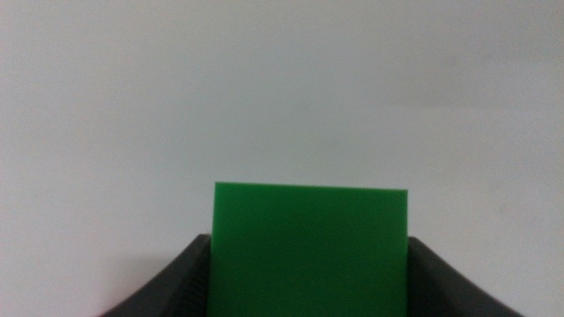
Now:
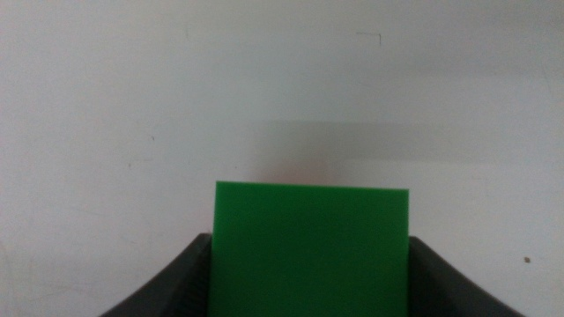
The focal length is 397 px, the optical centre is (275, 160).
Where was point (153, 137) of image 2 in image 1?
[24, 278]
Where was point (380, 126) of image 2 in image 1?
hidden
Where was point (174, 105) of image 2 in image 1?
[44, 251]
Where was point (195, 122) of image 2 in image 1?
[58, 266]
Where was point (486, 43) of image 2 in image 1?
hidden
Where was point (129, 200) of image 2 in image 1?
out of view
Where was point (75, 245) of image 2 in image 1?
out of view
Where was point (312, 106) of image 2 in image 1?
[152, 253]
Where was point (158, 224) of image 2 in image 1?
out of view
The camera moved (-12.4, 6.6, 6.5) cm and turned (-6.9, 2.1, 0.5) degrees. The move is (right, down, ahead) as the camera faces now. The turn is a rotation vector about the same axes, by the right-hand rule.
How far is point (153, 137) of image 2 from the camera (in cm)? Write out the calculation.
In image 1: (24, 278)
Lens distortion: small
Corrected for the turn = (24, 278) rotated by (6.9, -2.1, -0.5) degrees = (12, 232)
Shift in x = 12 - 153 = -141 px
Pixels from centre = 12 - 275 = -263 px
Depth = (focal length * move right - pixels from centre * move ahead) / shift = (397 * (-12.4) - (-263) * 6.5) / (-141) = (-4922.8 - (-1709.5)) / (-141) = -3213.3 / (-141) = 22.8 cm
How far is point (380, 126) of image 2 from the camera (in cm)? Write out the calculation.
In image 1: hidden, so can't triangulate
Estimated depth ~ 23.5 cm
